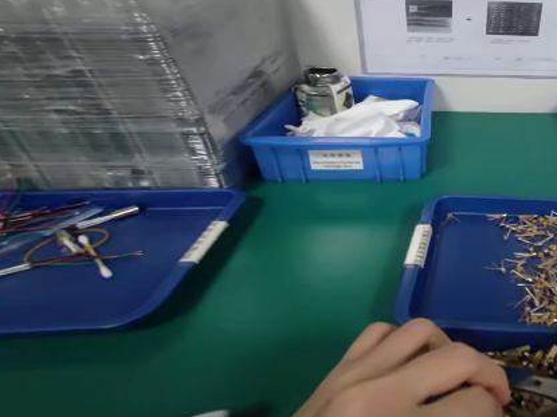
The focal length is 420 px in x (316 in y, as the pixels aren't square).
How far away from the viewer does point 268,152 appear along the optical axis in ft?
1.508

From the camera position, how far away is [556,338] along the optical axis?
0.241 meters

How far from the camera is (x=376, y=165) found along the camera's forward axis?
17.34 inches

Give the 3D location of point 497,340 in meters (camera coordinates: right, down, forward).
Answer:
(0.122, 0.109, 0.257)

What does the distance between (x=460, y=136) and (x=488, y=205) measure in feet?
0.640

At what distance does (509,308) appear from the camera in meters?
0.280

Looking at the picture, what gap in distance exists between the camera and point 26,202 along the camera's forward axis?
50.2 cm

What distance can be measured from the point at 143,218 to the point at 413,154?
239 mm

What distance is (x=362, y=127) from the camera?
0.463 m

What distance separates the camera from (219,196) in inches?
17.69

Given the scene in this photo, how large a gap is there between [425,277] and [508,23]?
17.46 inches

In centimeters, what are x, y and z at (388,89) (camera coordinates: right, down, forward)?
(13.1, -21.5, 58.6)

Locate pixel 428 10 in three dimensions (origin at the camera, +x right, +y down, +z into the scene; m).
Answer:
(0.161, -0.334, 0.484)

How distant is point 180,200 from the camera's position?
0.467 metres

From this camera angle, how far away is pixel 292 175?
479mm
